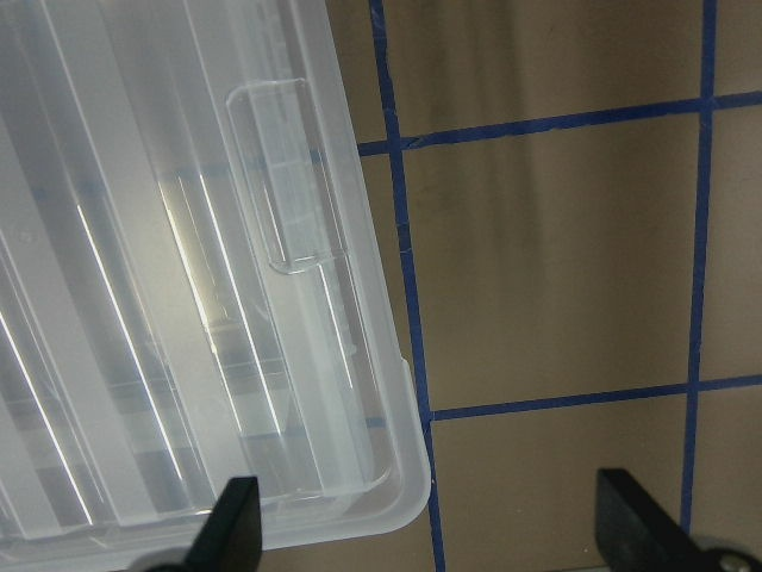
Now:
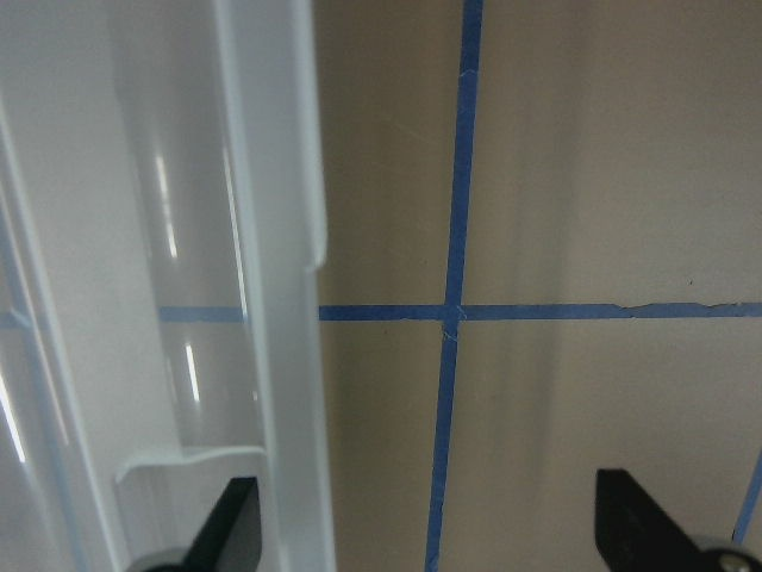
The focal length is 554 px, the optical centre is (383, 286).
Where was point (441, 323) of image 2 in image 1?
[698, 115]
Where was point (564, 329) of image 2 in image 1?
out of view
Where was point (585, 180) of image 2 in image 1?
out of view
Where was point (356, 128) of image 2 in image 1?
out of view
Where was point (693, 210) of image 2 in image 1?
out of view
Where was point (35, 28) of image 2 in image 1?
out of view
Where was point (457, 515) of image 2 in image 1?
[716, 297]
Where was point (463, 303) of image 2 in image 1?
[716, 94]
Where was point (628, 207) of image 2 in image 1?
out of view
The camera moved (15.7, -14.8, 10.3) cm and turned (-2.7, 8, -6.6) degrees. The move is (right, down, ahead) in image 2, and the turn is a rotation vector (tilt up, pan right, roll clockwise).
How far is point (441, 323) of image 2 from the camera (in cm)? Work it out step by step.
Match in image 1: (698, 115)
Lens distortion: small
Corrected for the turn = (698, 115) rotated by (2.7, -8, 6.6) degrees = (624, 130)
Parallax in y = 130 - 323 = -193 px
Pixels from centre = 130 - 286 = -156 px
Depth = (focal length * move down - pixels from centre * move ahead) / parallax = (554 * (-14.8) - (-156) * 10.3) / (-193) = (-8199.2 - (-1606.8)) / (-193) = -6592.4 / (-193) = 34.2 cm
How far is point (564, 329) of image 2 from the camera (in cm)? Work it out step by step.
Match in image 1: out of view, so can't triangulate
Depth ~ 34.7 cm
